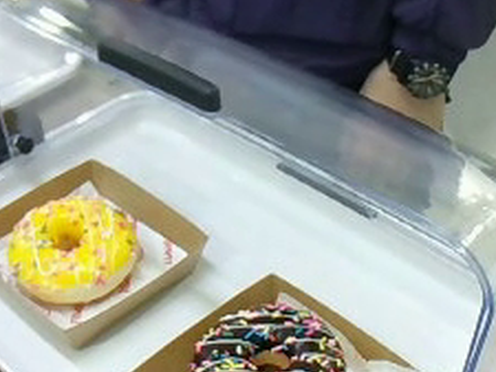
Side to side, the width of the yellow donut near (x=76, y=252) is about 95 mm.
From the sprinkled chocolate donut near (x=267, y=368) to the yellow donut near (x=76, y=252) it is 171 mm.
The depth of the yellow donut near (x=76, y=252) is 555 mm.
